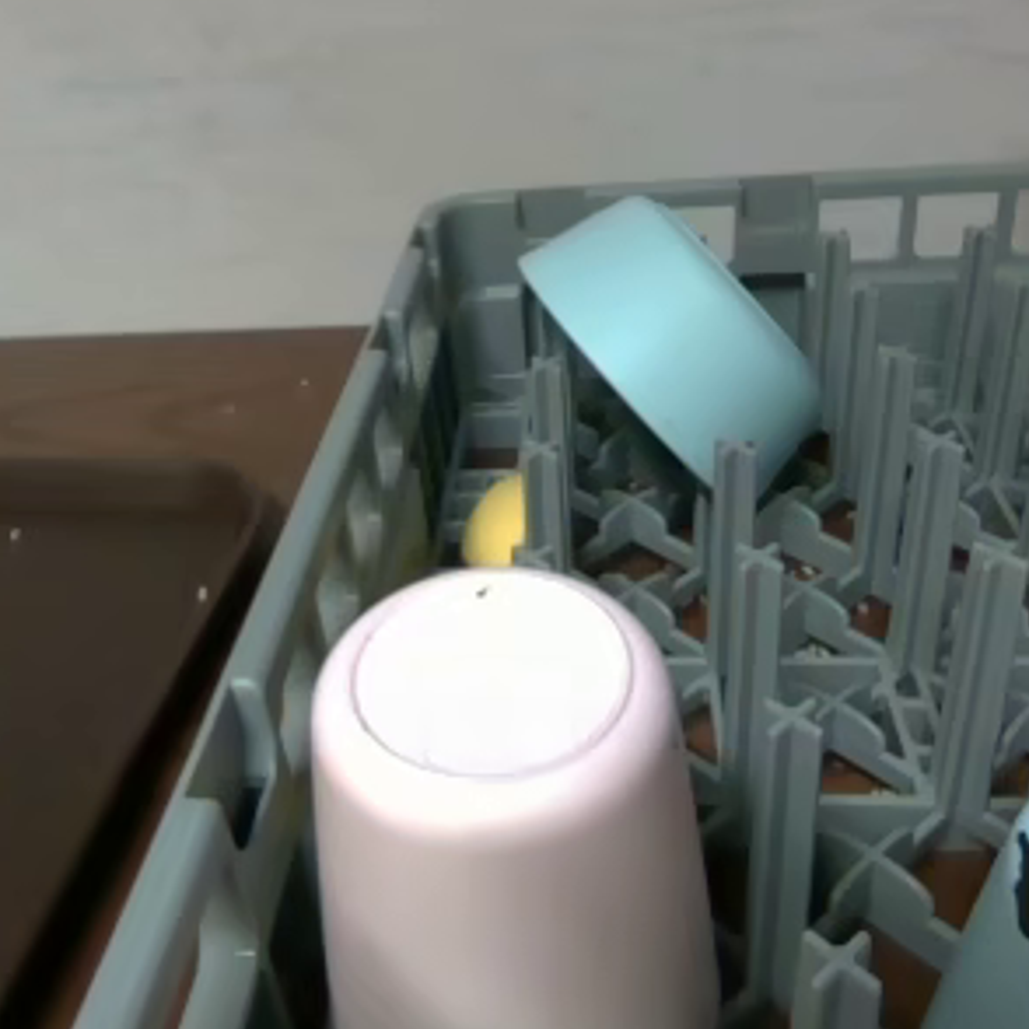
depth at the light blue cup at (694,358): 345 millimeters.
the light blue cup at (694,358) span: 103 millimeters.
